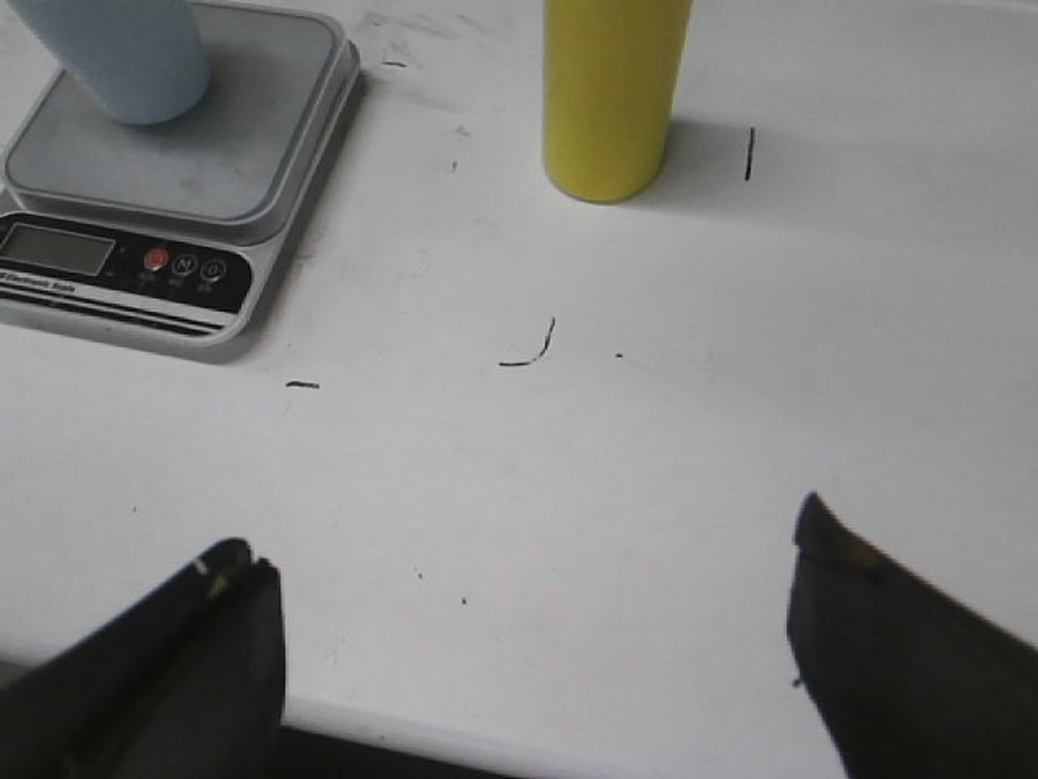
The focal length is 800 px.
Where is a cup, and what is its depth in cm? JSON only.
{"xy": [610, 49], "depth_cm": 33.0}
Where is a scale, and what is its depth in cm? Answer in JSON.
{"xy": [146, 236], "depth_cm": 38.7}
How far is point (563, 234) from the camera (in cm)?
41.0
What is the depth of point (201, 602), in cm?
9.3
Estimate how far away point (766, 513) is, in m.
0.337
